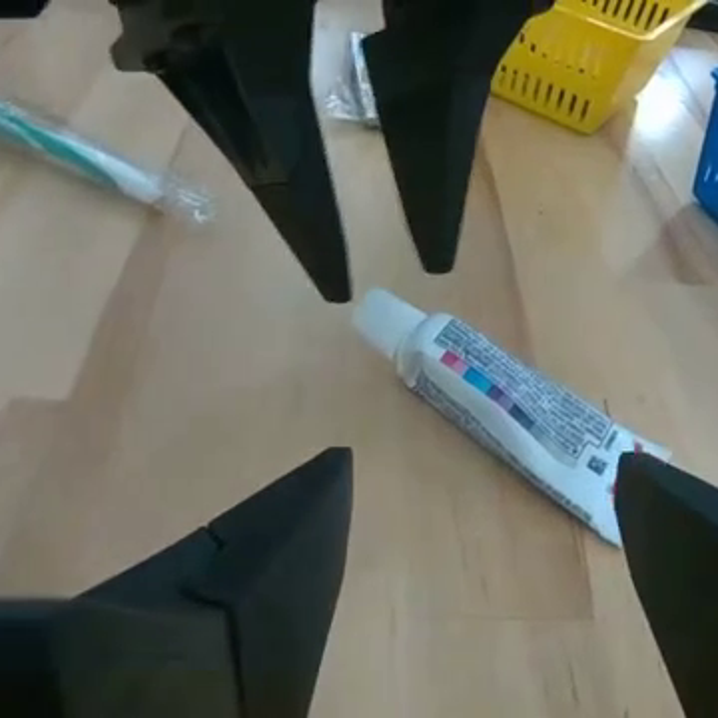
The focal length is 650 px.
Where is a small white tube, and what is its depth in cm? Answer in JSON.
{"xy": [525, 417], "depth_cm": 17.8}
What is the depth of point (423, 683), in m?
0.14
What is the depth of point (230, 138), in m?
0.16
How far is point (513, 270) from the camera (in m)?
0.25
